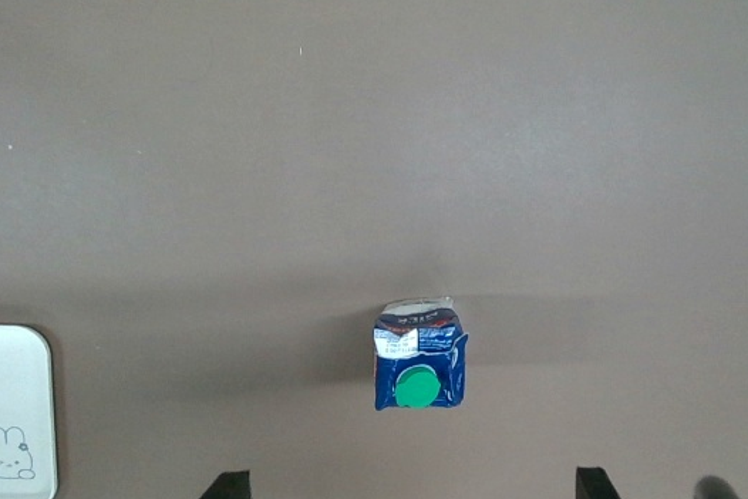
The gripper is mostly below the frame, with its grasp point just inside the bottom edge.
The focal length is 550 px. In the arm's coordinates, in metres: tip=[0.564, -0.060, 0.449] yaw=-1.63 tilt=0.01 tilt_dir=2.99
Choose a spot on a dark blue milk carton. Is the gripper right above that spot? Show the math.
Dark blue milk carton: at (420, 336)
Where the gripper would land: (436, 283)
Error right in the picture: about -0.009 m
Error up in the picture: about -0.015 m
Picture right, in the arm's axes = (cos(yaw), sin(yaw)) = (cos(-1.63), sin(-1.63)) = (-0.059, -0.998)
Picture up, in the arm's axes = (-sin(yaw), cos(yaw)) = (0.998, -0.059)
Move = error right * picture right + error up * picture up = -0.009 * (-0.059, -0.998) + (-0.015) * (0.998, -0.059) = (-0.014, 0.010) m
New position = tip + move = (0.564, -0.060) + (-0.014, 0.010) = (0.550, -0.050) m
Length of the move = sqrt((-0.014)^2 + 0.010^2) = 0.017 m
Lined up (within 0.02 m)? 0.017 < 0.02, so yes
